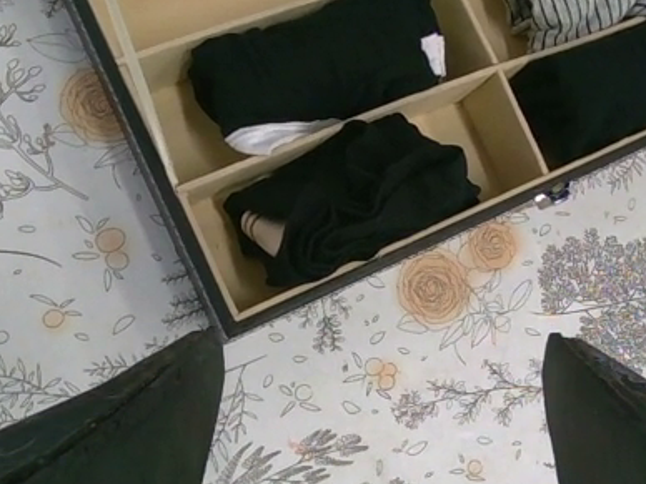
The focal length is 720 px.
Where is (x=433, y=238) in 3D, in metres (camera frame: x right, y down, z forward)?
(0.050, -0.001, 0.317)

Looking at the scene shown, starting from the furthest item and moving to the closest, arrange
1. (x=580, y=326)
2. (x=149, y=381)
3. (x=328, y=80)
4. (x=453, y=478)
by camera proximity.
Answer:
(x=580, y=326)
(x=453, y=478)
(x=328, y=80)
(x=149, y=381)

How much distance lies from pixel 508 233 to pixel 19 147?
9.55 inches

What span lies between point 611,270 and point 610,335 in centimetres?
3.6

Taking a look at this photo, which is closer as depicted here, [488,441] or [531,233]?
[488,441]

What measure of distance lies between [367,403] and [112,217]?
5.82 inches

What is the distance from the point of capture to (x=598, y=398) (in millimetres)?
106

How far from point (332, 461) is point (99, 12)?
0.232m

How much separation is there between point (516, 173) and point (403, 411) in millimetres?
132

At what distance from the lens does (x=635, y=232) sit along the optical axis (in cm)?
39.4

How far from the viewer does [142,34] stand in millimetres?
355

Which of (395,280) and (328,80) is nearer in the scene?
(328,80)

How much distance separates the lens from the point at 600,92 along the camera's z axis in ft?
1.088

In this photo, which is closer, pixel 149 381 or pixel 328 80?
pixel 149 381

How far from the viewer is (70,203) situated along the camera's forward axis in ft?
1.103

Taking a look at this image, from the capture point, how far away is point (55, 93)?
345mm

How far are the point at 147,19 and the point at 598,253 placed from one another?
10.43 inches

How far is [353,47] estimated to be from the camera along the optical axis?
0.319 m

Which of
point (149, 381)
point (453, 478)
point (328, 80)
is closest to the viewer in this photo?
point (149, 381)

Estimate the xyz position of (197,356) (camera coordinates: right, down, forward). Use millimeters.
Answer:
(-22, 21, 132)

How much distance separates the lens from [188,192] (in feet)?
0.992

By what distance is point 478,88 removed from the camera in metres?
0.361

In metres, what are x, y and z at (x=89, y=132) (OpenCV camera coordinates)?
(-0.107, -0.051, 0.344)
